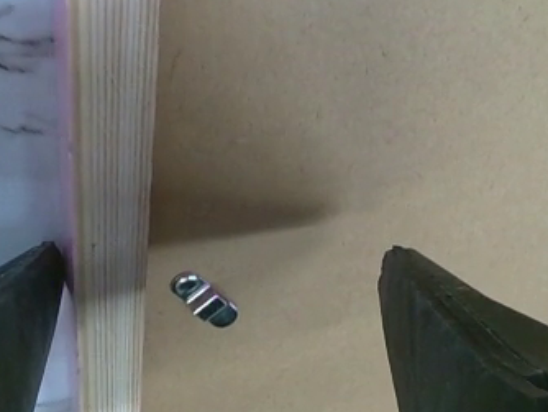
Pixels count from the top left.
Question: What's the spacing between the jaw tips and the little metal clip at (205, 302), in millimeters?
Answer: 32 millimeters from the fingertips.

